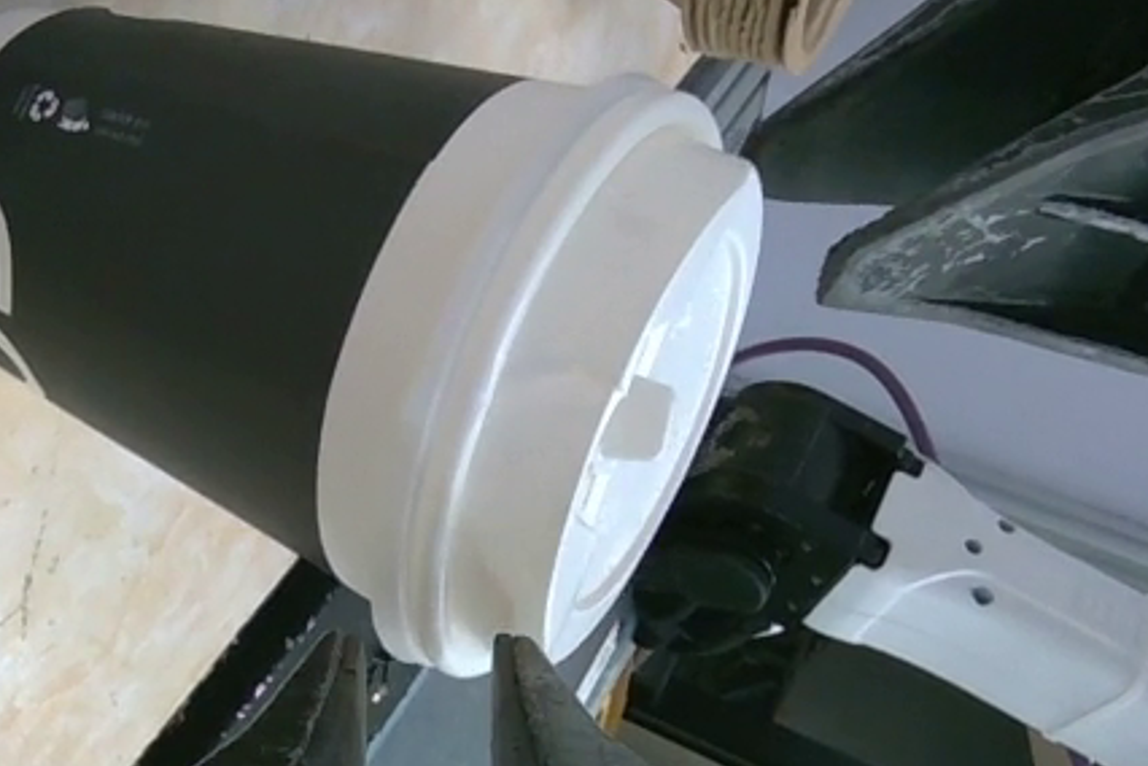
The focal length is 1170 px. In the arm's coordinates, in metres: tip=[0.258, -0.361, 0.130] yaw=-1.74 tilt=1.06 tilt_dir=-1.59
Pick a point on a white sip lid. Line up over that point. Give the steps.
White sip lid: pixel (553, 303)
Where the gripper would land: (389, 642)
Gap right in the picture: about 0.022 m
Gap up in the picture: about 0.042 m
Picture right, in the arm's axes = (cos(yaw), sin(yaw)) = (cos(-1.74), sin(-1.74)) = (-0.168, -0.986)
Picture up, in the arm's axes = (-sin(yaw), cos(yaw)) = (0.986, -0.168)
Move = gap right * picture right + gap up * picture up = 0.022 * (-0.168, -0.986) + 0.042 * (0.986, -0.168) = (0.038, -0.029) m
Goal = tip + move = (0.258, -0.361) + (0.038, -0.029) = (0.296, -0.390) m
Length of the move = sqrt(0.038^2 + (-0.029)^2) = 0.048 m
Lined up to begin with (within 0.02 m)? 0.048 >= 0.02, so no
